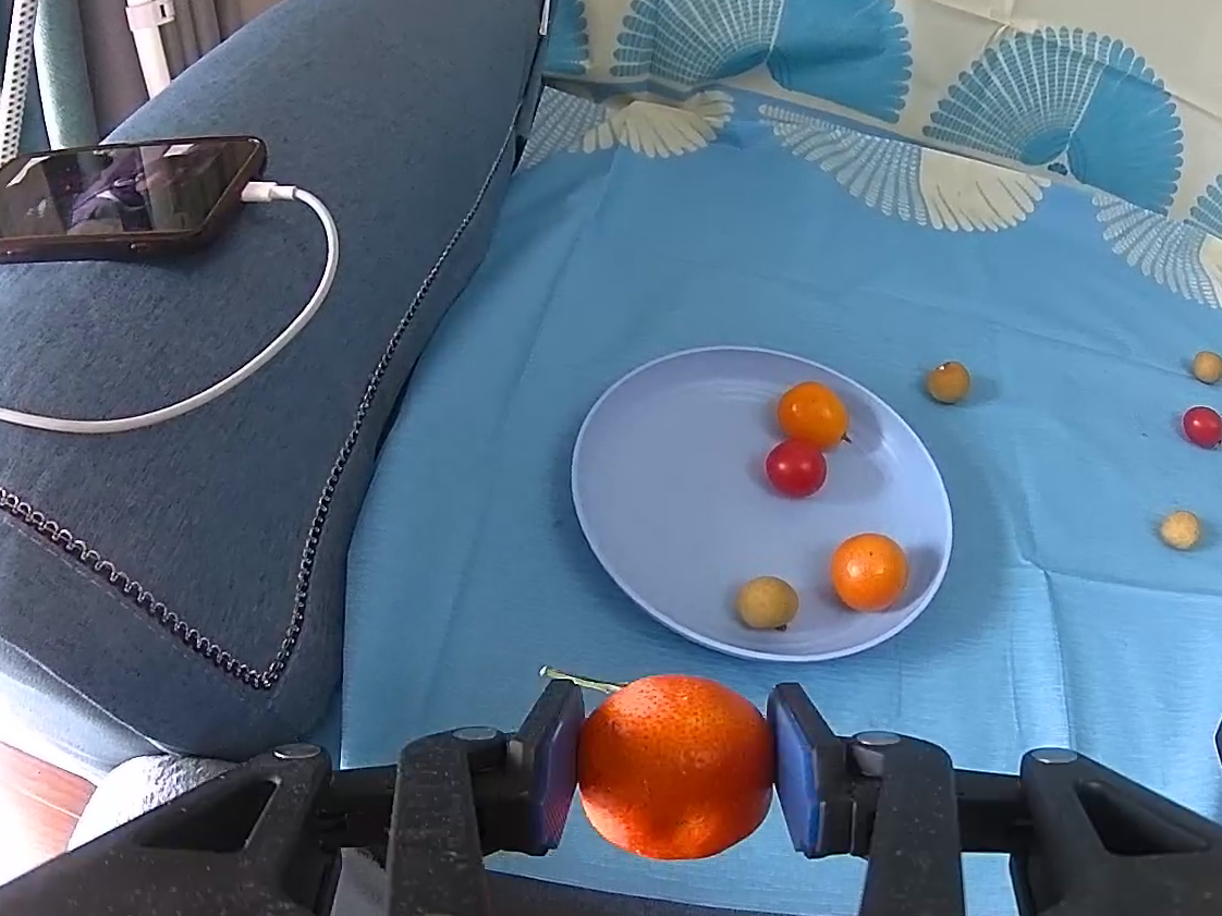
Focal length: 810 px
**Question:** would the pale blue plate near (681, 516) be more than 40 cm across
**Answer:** no

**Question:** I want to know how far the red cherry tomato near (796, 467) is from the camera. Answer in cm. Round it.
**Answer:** 41 cm from the camera.

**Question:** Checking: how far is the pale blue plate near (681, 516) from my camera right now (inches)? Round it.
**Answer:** Looks like 16 in.

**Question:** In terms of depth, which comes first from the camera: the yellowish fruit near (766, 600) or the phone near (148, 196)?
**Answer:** Should be the phone.

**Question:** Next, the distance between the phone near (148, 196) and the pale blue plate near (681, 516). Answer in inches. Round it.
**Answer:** Estimated: 11 in.

